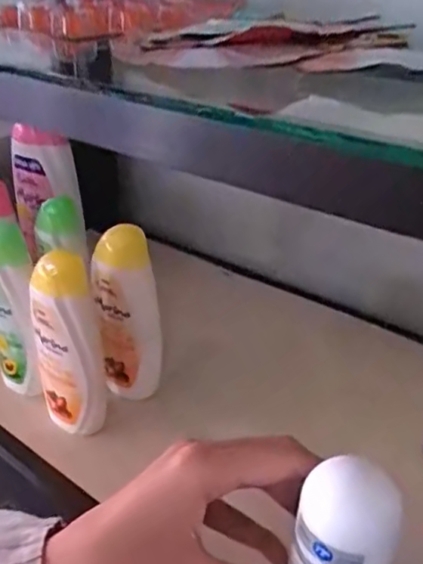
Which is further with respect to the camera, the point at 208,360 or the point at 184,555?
the point at 208,360

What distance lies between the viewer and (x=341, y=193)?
0.184 metres

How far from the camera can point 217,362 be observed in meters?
0.470

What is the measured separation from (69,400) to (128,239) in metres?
0.106

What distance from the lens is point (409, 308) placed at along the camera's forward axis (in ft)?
1.691

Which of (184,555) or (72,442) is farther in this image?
(72,442)

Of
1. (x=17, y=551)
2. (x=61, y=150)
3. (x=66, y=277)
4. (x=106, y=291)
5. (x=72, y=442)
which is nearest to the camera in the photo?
(x=17, y=551)

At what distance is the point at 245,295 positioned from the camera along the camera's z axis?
1.632 ft

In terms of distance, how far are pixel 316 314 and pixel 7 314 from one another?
0.243 metres

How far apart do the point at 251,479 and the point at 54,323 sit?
0.152 m

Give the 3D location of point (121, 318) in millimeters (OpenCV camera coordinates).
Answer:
(-58, 24, 372)

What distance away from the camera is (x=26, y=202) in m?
0.471

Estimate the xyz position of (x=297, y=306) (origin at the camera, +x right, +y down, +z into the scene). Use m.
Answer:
(0.071, 0.021, 0.488)

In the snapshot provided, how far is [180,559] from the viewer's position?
231mm

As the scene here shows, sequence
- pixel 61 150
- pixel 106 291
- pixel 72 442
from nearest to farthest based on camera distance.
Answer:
pixel 106 291, pixel 72 442, pixel 61 150

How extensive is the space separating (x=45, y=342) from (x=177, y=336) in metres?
0.145

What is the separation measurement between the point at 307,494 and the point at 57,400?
194 mm

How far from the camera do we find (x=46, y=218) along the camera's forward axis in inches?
15.81

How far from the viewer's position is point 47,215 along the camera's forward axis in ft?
1.312

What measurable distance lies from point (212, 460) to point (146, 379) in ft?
0.537

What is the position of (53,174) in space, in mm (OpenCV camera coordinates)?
(-128, -87, 474)

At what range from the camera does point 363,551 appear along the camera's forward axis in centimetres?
21.5

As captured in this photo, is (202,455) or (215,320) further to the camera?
(215,320)
